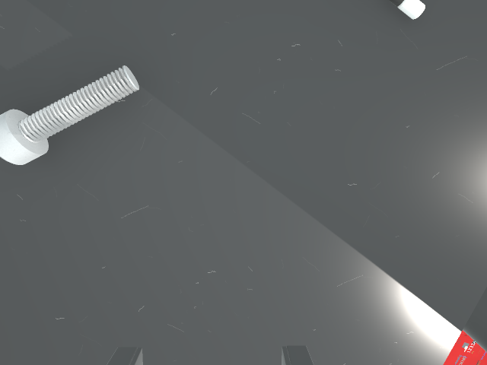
The along-axis distance from the fingertips to the bolt seen at (59, 115) works out to sixty-four millimetres.
Getting the TCP in line with the bolt seen at (59, 115) takes ninety-two millimetres left and one hundred eight millimetres up.
Of point (341, 235) and point (313, 4), the one closer to the gripper's fingertips is point (341, 235).
Depth-wise, along the approach, point (422, 291) lies in front of the fingers by one hundred one millimetres.
With respect to the gripper tips, the lateral displacement of point (422, 291) is one hundred fifty-six millimetres right.
